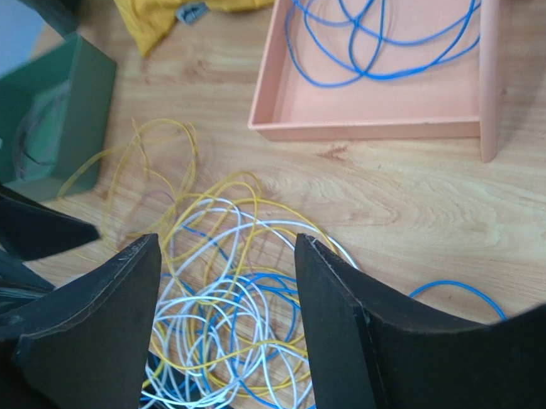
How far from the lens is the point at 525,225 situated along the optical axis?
0.247 m

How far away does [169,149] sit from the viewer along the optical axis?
0.406 metres

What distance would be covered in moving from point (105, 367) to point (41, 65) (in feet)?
1.813

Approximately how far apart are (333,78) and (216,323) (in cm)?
21.7

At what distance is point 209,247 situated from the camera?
0.345 m

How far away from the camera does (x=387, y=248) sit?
27.8 centimetres

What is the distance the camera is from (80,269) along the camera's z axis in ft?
1.372

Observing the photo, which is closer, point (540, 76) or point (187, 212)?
point (540, 76)

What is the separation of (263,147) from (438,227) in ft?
0.503

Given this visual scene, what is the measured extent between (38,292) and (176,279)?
0.137m

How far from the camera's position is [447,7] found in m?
0.305

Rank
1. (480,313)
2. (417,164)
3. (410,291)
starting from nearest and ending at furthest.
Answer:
1. (480,313)
2. (410,291)
3. (417,164)

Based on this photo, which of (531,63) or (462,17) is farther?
(462,17)

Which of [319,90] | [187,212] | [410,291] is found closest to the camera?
[410,291]

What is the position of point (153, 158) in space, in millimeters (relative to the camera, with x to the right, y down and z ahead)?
(-126, -49, 414)

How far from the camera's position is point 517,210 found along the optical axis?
0.251m

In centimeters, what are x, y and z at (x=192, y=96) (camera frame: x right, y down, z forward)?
(-8.4, -11.2, 41.2)

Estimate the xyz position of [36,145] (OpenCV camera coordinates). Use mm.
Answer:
(-335, -84, 536)

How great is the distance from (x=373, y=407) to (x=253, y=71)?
352 mm

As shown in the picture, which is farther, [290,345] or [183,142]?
[183,142]

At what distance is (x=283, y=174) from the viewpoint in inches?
13.08

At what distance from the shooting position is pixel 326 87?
1.096 feet

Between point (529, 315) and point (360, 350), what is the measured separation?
4.0 centimetres
